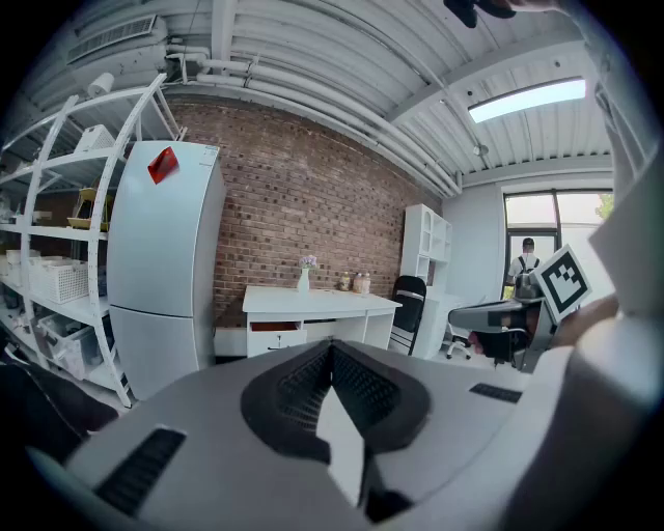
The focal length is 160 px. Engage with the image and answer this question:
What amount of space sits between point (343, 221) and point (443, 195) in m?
2.21

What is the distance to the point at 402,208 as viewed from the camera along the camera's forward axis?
203.7 centimetres

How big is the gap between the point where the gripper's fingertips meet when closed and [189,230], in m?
0.82

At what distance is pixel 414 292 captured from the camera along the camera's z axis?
1.70 meters

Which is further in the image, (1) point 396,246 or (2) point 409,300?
(1) point 396,246

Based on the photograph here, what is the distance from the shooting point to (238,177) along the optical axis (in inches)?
44.36

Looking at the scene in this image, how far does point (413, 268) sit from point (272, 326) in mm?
1686

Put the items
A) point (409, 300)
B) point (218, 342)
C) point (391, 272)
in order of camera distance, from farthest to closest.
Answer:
point (391, 272) → point (409, 300) → point (218, 342)

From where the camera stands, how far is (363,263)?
5.828 ft

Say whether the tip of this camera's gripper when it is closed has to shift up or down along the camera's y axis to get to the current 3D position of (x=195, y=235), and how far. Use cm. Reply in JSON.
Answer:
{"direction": "up", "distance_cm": 18.9}

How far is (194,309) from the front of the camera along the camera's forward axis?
62.4 cm

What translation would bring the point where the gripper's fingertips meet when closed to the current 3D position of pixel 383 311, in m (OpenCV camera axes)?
(0.406, 0.323, 1.112)

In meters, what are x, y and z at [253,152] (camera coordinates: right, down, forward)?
(-0.712, -1.020, 1.156)

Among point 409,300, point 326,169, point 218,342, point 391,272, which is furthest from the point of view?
point 391,272

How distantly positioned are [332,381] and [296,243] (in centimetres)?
138.2

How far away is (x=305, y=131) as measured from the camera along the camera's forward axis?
134.6 cm

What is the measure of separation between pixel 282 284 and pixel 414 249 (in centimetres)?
158.4

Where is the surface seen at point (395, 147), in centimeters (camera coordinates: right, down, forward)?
(77.1, -144.1, 158.2)

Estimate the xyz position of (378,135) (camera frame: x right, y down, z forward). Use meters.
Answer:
(0.518, -1.484, 1.451)

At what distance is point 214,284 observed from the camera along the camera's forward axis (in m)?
1.11

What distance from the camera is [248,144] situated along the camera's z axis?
44.27 inches

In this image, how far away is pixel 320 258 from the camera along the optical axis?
1.53 meters

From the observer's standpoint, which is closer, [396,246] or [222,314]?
[222,314]

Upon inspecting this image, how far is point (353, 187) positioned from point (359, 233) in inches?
21.06

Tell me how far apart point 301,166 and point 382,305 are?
4.826 feet

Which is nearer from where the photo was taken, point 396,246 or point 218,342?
point 218,342

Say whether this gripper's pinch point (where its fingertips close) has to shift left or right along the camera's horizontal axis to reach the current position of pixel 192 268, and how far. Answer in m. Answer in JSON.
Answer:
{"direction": "left", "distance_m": 0.651}
